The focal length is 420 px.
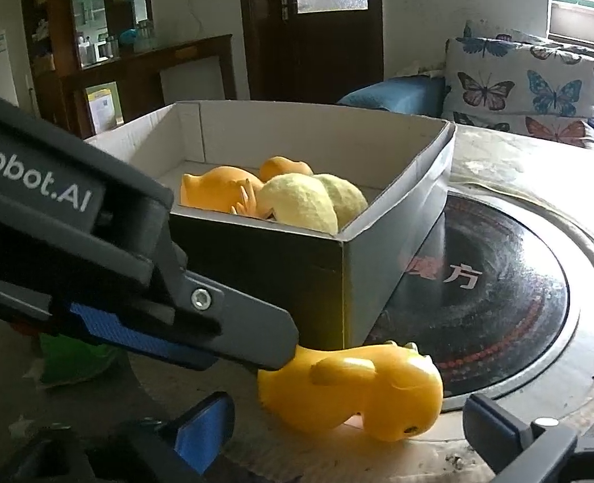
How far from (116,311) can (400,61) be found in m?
2.05

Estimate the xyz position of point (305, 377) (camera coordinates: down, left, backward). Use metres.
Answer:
(0.046, -0.003, -0.141)

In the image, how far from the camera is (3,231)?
0.06 meters

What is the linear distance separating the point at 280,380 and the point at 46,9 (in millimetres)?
4678

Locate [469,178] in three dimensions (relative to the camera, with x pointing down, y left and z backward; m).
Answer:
(-0.061, -0.156, -0.364)

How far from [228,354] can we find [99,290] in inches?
1.85

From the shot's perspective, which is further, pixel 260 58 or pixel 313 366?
pixel 260 58

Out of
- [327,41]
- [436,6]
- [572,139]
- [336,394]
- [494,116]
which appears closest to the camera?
[336,394]

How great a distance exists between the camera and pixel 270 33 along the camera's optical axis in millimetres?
2341

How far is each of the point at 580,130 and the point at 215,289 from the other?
1528 mm

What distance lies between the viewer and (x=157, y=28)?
256.5 cm

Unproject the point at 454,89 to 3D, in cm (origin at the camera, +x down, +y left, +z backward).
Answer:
(-59.0, -57.2, -145.0)

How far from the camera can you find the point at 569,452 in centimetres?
6.8

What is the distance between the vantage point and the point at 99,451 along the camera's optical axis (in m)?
0.08

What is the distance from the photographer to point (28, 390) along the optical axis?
0.19 meters

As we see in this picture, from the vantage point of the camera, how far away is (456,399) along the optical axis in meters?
0.17

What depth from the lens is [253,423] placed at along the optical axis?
165 mm

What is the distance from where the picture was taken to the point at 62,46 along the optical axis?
352.0 cm

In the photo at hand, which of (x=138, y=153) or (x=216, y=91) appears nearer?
(x=138, y=153)

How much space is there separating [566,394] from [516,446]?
3.91 inches

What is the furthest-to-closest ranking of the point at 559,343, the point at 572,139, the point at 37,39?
1. the point at 37,39
2. the point at 572,139
3. the point at 559,343

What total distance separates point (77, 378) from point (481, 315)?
0.22m
